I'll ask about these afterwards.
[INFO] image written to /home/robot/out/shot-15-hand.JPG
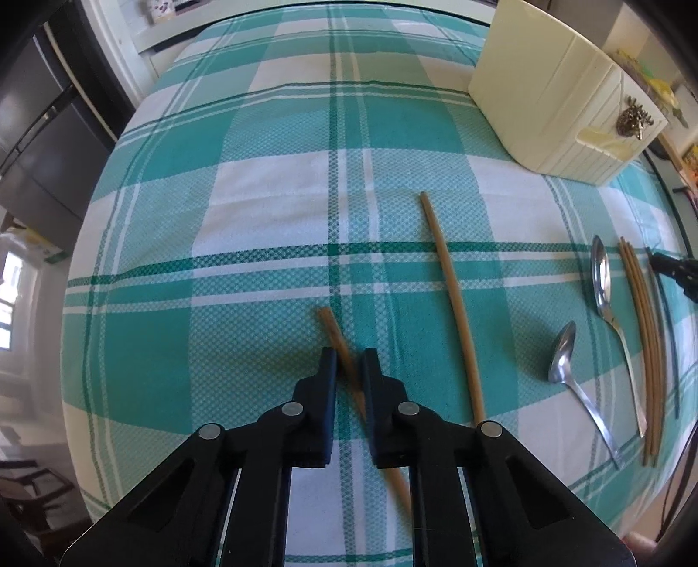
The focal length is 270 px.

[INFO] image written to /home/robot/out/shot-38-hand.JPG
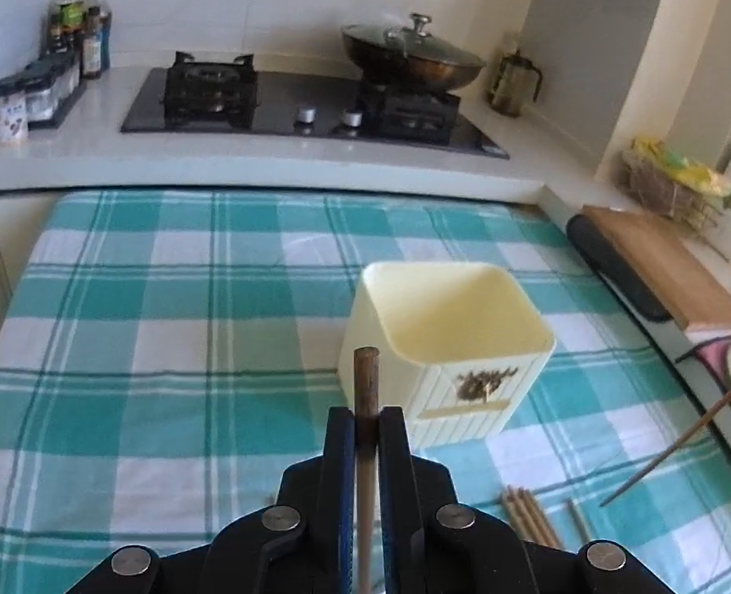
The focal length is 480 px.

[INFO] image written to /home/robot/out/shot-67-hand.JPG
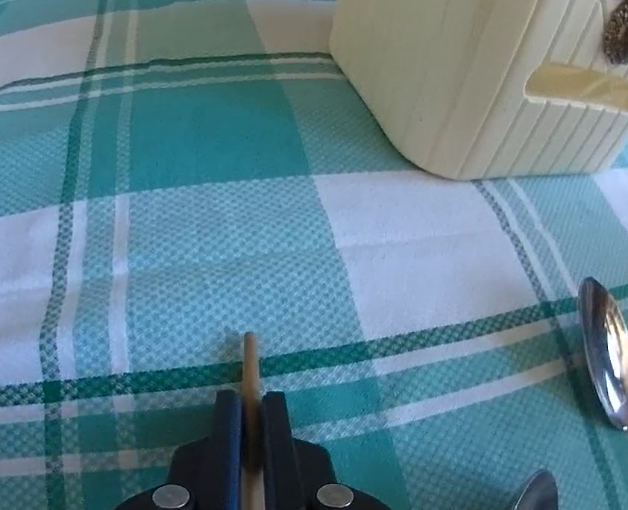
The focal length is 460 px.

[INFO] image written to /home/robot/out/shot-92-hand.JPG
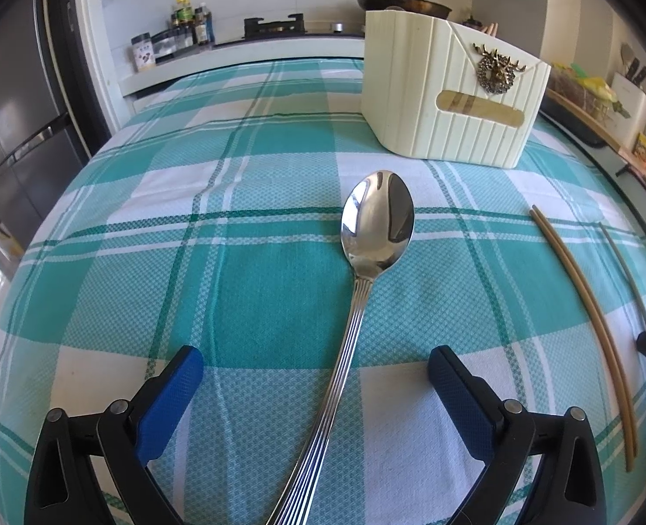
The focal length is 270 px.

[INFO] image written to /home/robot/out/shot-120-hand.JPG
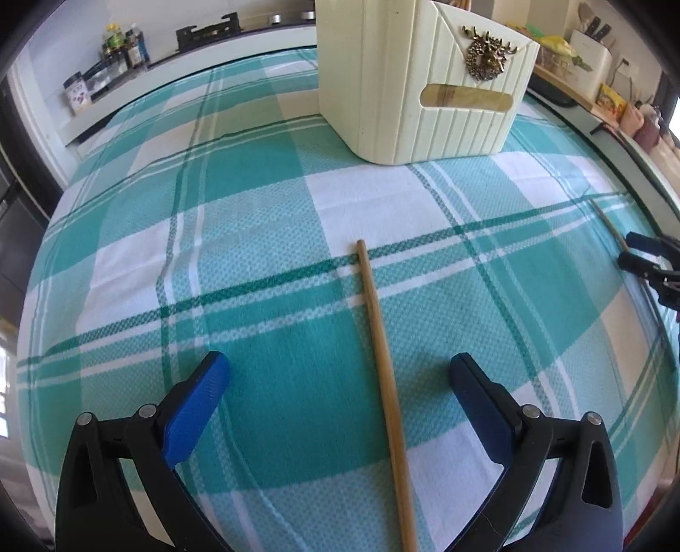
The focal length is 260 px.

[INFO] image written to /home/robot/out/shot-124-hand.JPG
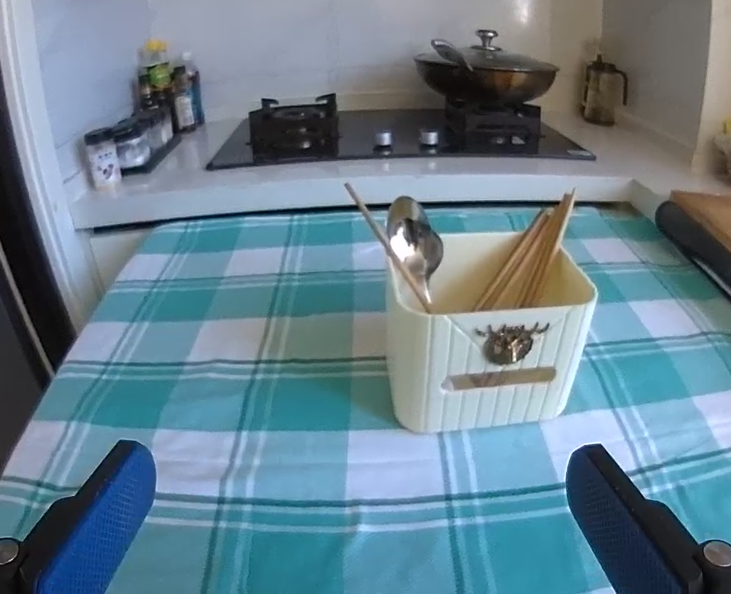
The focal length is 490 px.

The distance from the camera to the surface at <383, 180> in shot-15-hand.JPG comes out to 154 millimetres.
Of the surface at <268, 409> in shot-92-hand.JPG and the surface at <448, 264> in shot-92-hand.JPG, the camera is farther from the surface at <448, 264> in shot-92-hand.JPG.
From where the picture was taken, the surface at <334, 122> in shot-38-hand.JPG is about 881 millimetres away.
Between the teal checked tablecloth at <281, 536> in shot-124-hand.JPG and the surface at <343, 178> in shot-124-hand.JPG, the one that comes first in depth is the teal checked tablecloth at <281, 536> in shot-124-hand.JPG.
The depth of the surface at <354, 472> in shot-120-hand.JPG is 87 millimetres.
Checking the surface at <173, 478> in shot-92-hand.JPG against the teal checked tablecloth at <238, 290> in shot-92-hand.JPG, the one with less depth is the surface at <173, 478> in shot-92-hand.JPG.
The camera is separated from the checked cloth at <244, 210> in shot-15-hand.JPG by 146 millimetres.
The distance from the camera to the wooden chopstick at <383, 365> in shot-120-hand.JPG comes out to 108 millimetres.
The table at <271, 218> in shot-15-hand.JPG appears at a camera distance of 144 millimetres.
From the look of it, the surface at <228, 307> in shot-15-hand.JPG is 130 millimetres from the camera.
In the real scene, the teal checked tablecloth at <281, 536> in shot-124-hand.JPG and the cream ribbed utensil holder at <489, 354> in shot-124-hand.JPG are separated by 203 millimetres, point to point.
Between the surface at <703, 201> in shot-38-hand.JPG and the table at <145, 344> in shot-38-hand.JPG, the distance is 1074 millimetres.
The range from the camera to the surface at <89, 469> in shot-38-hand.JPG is 342 millimetres.
